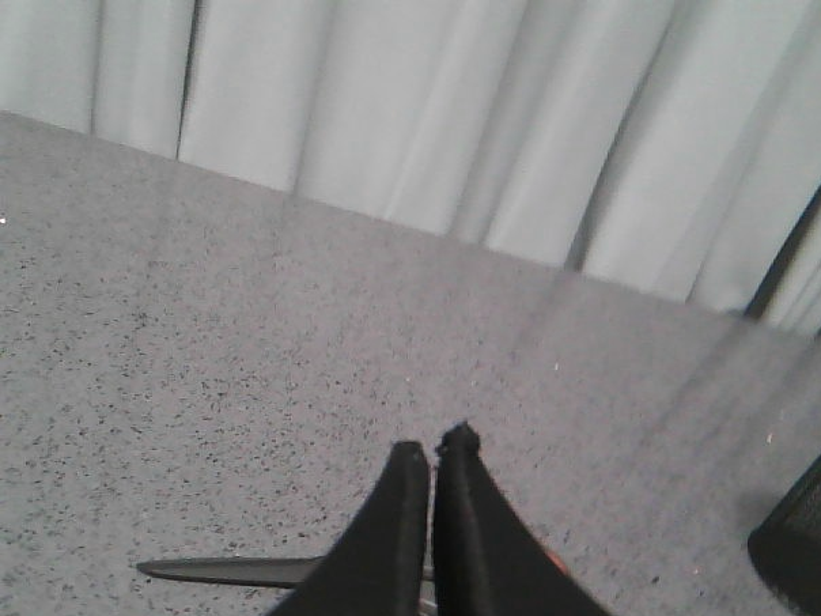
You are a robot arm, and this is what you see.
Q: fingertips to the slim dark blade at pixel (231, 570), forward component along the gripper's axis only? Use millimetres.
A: Something like 137 millimetres.
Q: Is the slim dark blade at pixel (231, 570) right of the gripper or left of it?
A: Left for the slim dark blade at pixel (231, 570).
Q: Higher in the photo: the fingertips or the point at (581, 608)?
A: In the photo, the fingertips appear higher than the point at (581, 608).
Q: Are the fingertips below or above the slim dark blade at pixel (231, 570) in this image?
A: The fingertips appear above the slim dark blade at pixel (231, 570) in the image.
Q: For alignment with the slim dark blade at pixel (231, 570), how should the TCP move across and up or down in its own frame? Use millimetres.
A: Move the gripper 86 millimetres to the left and 141 millimetres down.
